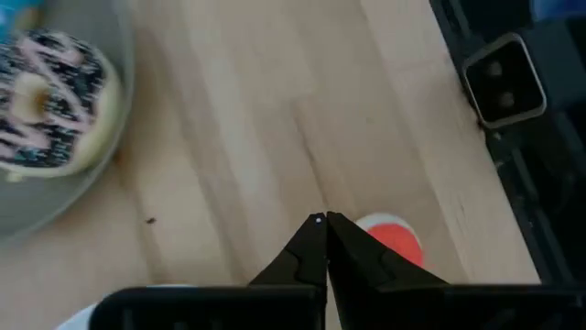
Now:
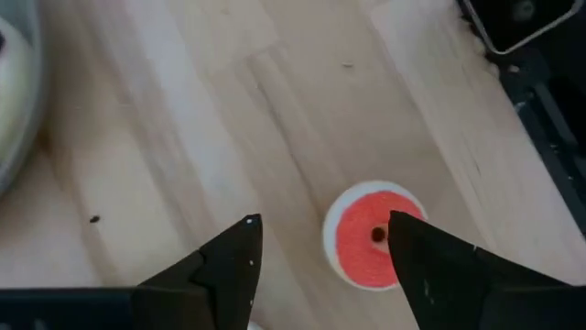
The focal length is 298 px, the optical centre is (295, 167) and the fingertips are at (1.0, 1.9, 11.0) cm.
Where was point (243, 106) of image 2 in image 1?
[282, 140]
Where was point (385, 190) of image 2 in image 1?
[393, 223]
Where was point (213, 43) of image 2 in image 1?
[263, 86]
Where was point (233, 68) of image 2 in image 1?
[276, 109]
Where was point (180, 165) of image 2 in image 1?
[226, 182]
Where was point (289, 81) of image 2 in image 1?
[321, 124]
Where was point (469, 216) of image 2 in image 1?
[453, 249]
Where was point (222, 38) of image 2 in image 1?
[271, 83]
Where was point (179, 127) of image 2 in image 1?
[228, 152]
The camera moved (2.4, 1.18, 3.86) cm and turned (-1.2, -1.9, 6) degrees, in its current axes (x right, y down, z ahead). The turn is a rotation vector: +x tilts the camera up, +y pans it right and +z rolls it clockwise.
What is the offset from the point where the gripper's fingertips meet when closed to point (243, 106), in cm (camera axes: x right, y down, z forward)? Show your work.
In image 1: (282, 140)
Lens distortion: small
With the camera's turn undone = (282, 140) rotated by (1.2, 1.9, -6) degrees = (289, 135)
Shift in x = 289 - 243 = 46 px
Pixels from centre = 289 - 295 = -6 px
Depth = (focal length · move right - pixels from centre · move ahead) / shift = (298 · 2.4 - (-6) · 3.86) / 46 = (715.2 - (-23.16)) / 46 = 738.36 / 46 = 16.1 cm
Right of the camera = (x - centre x) · depth / focal length = (243 - 295) · 16.1 / 298 = -2.8 cm
Down from the camera = (y - centre y) · depth / focal length = (106 - 167) · 16.1 / 298 = -3.3 cm
From the fingertips = (right, down, depth) - fingertips = (-2.8, -3.3, 16.1) - (1.0, 1.9, 11.0) = (-3.8, -5.2, 5.1) cm
If I closed now, would that point be between the fingertips? no
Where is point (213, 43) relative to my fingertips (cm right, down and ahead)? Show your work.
In image 1: (263, 86)
Lens distortion: small
With the camera's turn undone = (263, 86) rotated by (1.2, 1.9, -6) degrees = (264, 83)
Shift in x = 264 - 213 = 51 px
Pixels from centre = 264 - 295 = -31 px
Depth = (focal length · move right - pixels from centre · move ahead) / shift = (298 · 2.4 - (-31) · 3.86) / 51 = (715.2 - (-119.66)) / 51 = 834.86 / 51 = 16.4 cm
Right of the camera = (x - centre x) · depth / focal length = (213 - 295) · 16.4 / 298 = -4.5 cm
Down from the camera = (y - centre y) · depth / focal length = (43 - 167) · 16.4 / 298 = -6.8 cm
From the fingertips = (right, down, depth) - fingertips = (-4.5, -6.8, 16.4) - (1.0, 1.9, 11.0) = (-5.5, -8.7, 5.4) cm
If I closed now, would that point be between the fingertips? no
